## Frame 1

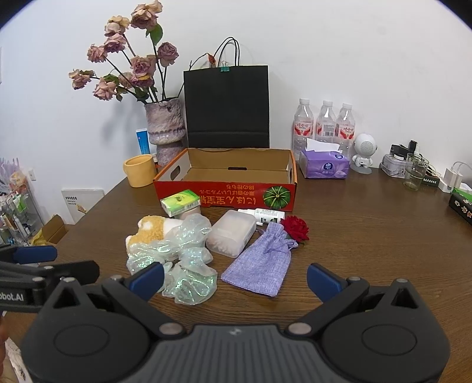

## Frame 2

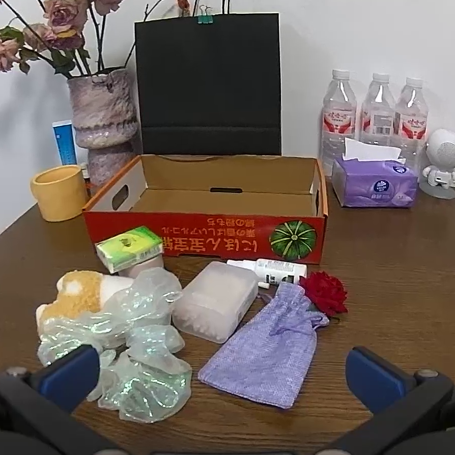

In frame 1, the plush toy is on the left.
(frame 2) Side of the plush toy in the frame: left.
